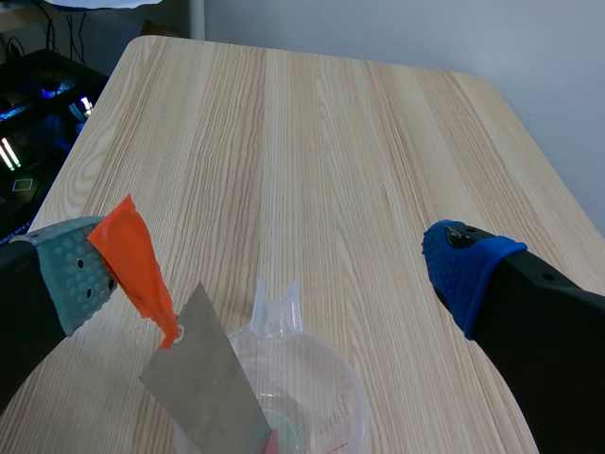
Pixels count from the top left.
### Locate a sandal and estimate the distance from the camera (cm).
I can't answer that: there isn't a sandal in the photo.

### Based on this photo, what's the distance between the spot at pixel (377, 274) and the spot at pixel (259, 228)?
Around 12.1 cm

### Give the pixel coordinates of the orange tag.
(133, 260)

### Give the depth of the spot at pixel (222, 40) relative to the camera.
Around 90.2 cm

